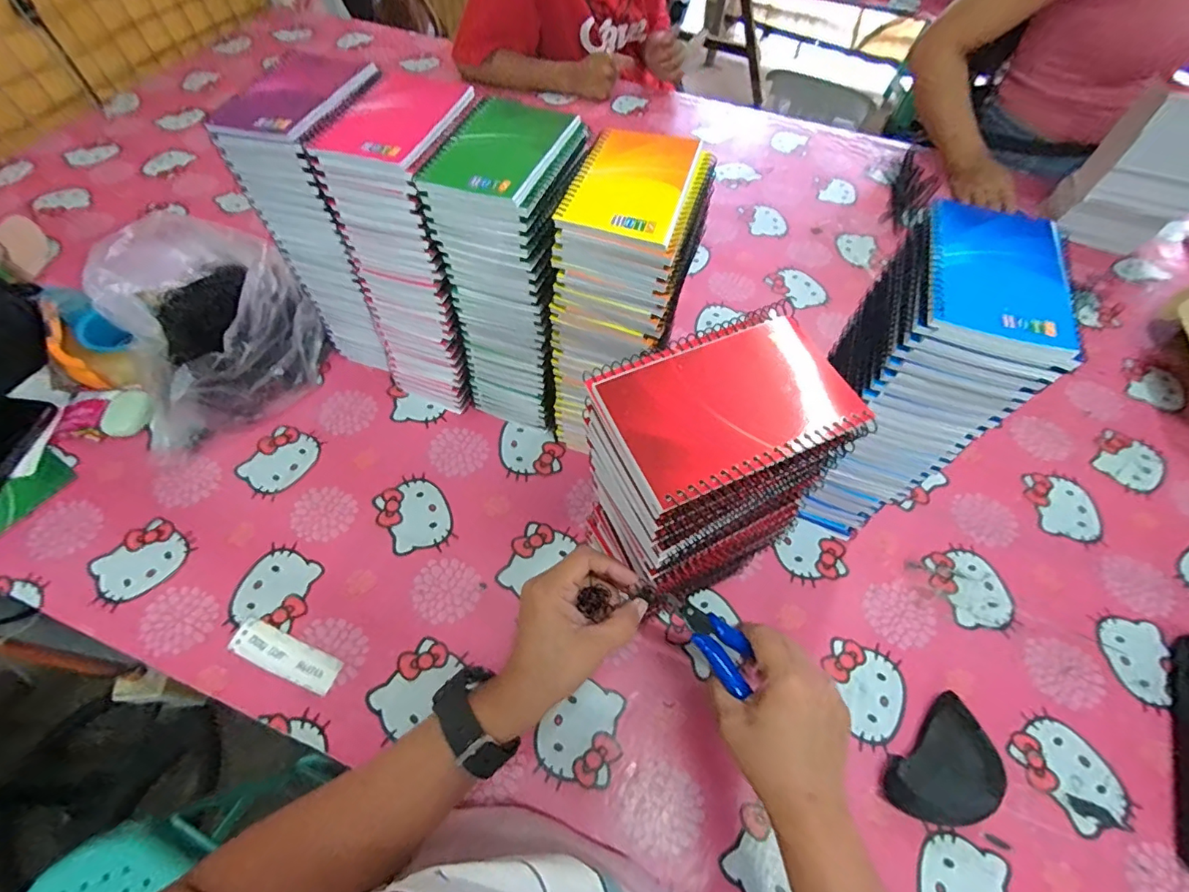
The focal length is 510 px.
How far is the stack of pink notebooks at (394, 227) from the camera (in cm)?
53.3
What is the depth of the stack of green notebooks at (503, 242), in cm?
52.1
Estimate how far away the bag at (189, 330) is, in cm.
58.1
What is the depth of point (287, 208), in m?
0.495
